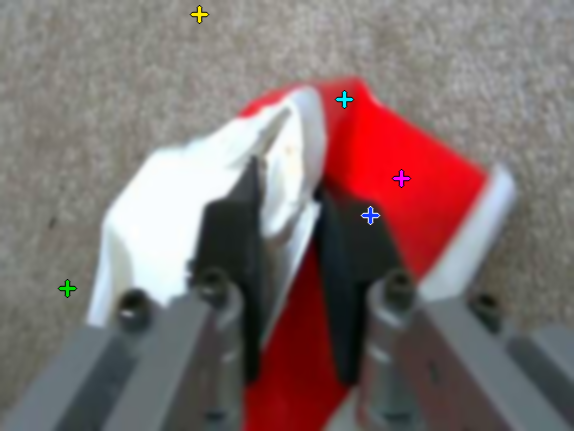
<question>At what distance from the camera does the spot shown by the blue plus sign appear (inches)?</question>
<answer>4 inches.</answer>
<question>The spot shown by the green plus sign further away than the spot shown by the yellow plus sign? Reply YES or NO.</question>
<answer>NO</answer>
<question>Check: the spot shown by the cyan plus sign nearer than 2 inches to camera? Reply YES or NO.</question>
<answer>NO</answer>
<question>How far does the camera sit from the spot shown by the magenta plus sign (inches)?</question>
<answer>Close to 5 inches.</answer>
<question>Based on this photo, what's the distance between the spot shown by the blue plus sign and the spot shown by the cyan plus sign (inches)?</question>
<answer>That's roughly 2 inches.</answer>
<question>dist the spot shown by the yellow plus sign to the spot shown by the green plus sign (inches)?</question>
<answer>It's about 4 inches.</answer>
